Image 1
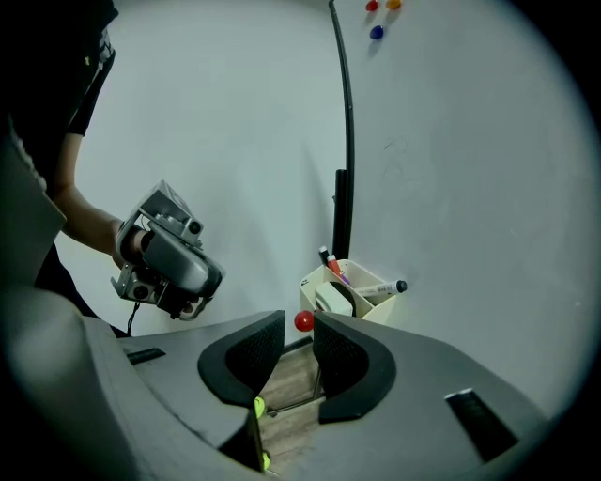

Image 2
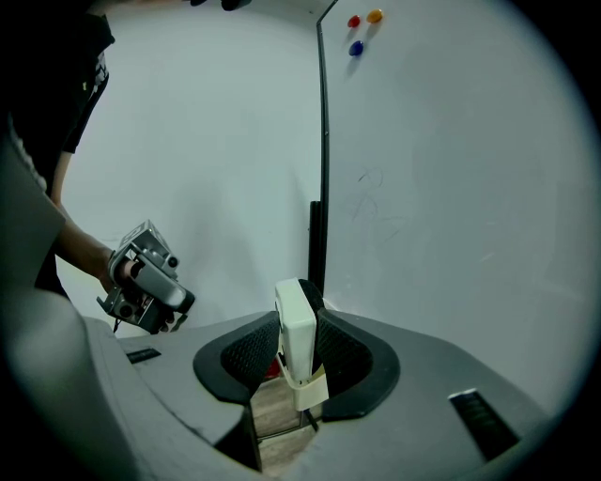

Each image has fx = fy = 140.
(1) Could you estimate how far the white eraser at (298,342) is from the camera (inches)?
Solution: 3.8 inches
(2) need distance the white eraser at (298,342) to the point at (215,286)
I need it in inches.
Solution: 24.3 inches
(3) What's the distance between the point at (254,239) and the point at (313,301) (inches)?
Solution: 22.1 inches
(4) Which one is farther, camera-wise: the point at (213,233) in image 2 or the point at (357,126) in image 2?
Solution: the point at (213,233) in image 2
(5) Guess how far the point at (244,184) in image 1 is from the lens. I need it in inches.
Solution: 22.1 inches
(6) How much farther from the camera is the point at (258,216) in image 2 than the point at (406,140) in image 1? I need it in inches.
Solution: 19.5 inches
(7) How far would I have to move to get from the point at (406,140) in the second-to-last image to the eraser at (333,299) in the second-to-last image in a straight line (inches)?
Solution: 8.0 inches
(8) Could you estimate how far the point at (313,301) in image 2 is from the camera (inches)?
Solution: 4.3 inches
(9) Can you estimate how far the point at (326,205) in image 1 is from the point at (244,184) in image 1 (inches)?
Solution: 16.9 inches
